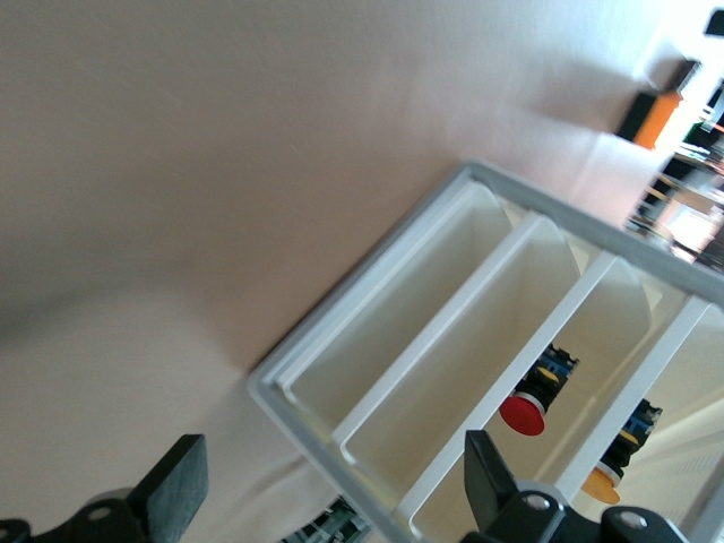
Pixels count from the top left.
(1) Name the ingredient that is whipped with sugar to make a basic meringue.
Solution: Egg whites
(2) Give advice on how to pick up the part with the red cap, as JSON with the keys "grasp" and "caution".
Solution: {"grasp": "Grip it gently around its dark body", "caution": "Avoid hitting the compartment dividers or pressing the red cap"}
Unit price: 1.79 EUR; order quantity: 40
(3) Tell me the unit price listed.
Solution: 1.79 EUR
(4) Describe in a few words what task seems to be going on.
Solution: Sorting push buttons into bin compartments
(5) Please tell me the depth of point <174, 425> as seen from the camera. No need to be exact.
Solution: 33 cm
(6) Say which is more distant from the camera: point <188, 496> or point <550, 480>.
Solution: Point <550, 480>
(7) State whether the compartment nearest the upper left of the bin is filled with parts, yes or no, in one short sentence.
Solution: No, that compartment is empty.
